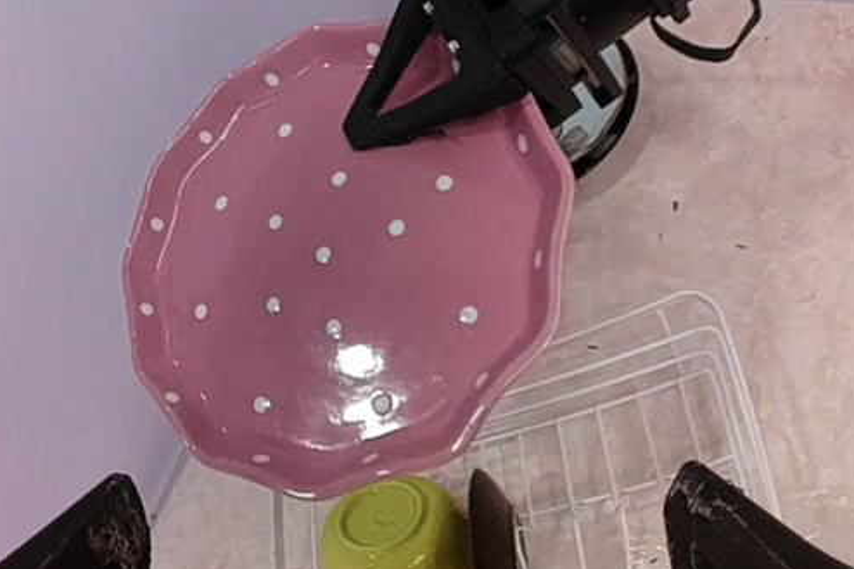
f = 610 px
In this shot, the vertical image direction of the pink plate at (337, 305) with respect to the lime green bowl at (396, 542) is up.
To line up with the gripper, the pink plate at (337, 305) should be shifted sideways, as seen in the image, to the right.
